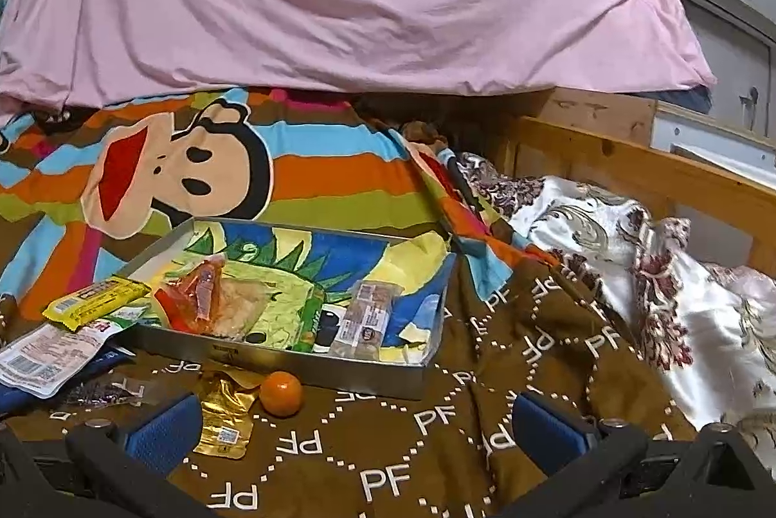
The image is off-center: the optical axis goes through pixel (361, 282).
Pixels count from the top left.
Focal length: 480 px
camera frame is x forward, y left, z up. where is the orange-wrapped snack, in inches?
(17.0, 6.2, -0.8)
